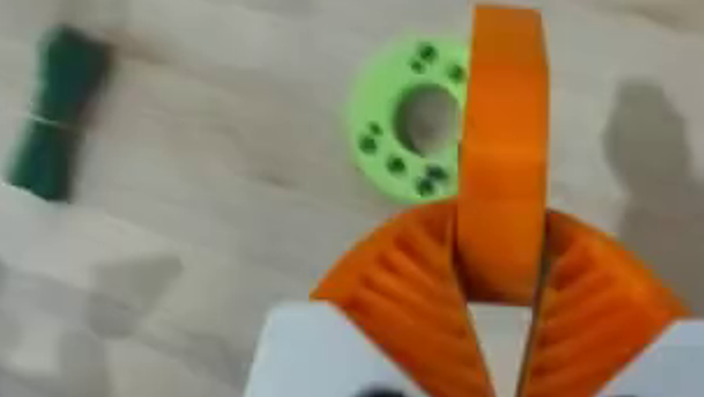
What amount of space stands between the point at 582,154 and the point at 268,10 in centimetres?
19.4

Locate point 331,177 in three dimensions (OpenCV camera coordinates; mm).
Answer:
(-11, -12, 482)

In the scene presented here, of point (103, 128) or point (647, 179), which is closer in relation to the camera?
point (647, 179)

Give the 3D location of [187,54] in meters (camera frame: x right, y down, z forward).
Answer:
(-0.093, -0.083, 0.507)

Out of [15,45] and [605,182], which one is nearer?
[605,182]

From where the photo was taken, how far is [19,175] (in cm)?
52.6

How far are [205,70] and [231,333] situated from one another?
0.151 m

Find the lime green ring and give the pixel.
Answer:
(407, 117)

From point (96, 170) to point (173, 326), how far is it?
0.335 ft

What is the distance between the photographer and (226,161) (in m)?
0.501

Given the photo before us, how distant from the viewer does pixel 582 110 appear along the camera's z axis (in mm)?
437

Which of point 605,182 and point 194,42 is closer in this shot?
point 605,182

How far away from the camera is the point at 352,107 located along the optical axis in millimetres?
456

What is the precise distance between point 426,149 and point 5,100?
262mm

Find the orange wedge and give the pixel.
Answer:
(505, 138)

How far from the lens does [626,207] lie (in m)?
0.431

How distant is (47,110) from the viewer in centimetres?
51.8

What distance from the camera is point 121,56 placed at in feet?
1.708

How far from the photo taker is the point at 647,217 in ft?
1.404
